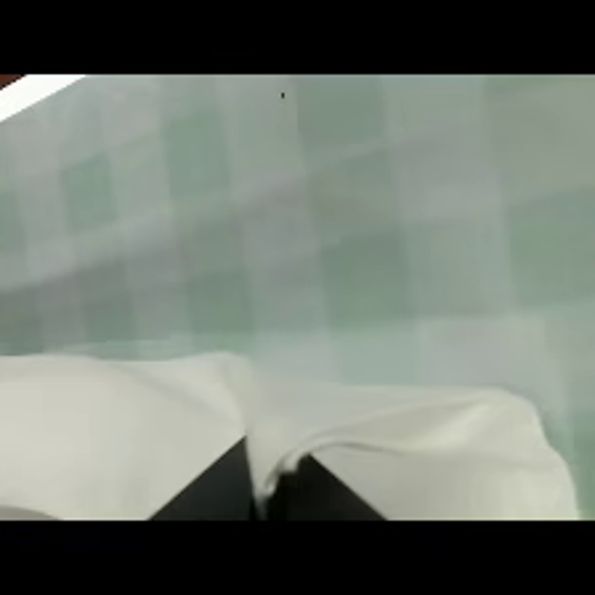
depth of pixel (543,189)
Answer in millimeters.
approx. 226 millimeters

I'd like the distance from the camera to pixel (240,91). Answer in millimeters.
approx. 289 millimeters

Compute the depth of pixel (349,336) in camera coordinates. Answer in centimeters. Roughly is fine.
approx. 27 centimeters

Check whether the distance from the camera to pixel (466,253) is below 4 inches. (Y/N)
N

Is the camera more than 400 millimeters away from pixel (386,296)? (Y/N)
N

